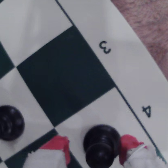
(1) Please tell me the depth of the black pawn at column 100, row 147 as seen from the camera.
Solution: 3.8 inches.
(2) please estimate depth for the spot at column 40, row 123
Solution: 4.8 inches.
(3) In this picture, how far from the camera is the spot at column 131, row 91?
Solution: 4.6 inches.
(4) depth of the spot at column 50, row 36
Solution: 4.8 inches.
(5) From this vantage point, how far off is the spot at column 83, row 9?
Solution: 4.7 inches.
